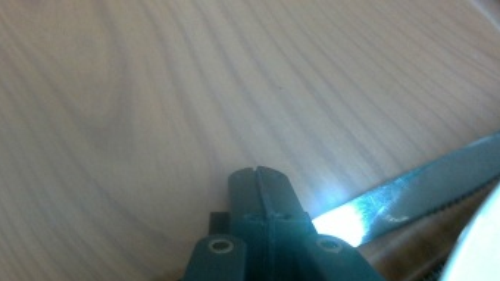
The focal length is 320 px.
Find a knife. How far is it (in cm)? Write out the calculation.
Position in the image: (437, 184)
Endpoints: (423, 166), (442, 208)
Apparent span = sqrt((442 - 423)^2 + (208 - 166)^2) = 46 px
True span: about 1.5 cm
Depth = focal length * true span / apparent span = 320 * 1.5 / 46 = 10.4 cm
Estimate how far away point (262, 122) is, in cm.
11.7
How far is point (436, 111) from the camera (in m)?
0.114
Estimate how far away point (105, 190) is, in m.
0.117
